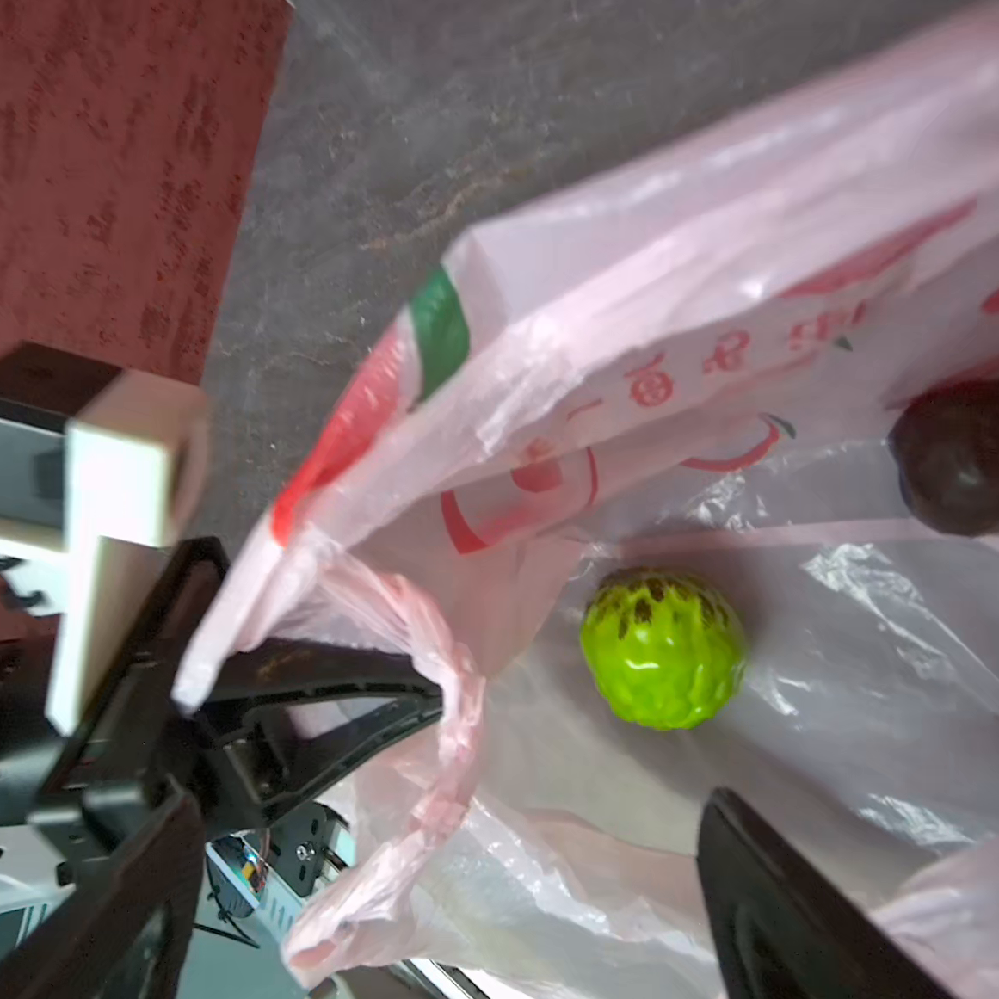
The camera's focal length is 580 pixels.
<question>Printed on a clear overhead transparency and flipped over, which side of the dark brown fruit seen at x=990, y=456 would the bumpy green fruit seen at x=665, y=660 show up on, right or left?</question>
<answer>Right</answer>
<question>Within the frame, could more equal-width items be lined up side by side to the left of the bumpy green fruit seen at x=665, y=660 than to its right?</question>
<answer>Yes</answer>
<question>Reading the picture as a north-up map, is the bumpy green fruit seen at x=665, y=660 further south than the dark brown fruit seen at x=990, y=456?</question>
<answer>Yes</answer>
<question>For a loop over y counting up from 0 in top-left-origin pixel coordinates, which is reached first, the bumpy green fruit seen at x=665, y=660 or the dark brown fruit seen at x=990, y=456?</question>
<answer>The dark brown fruit</answer>
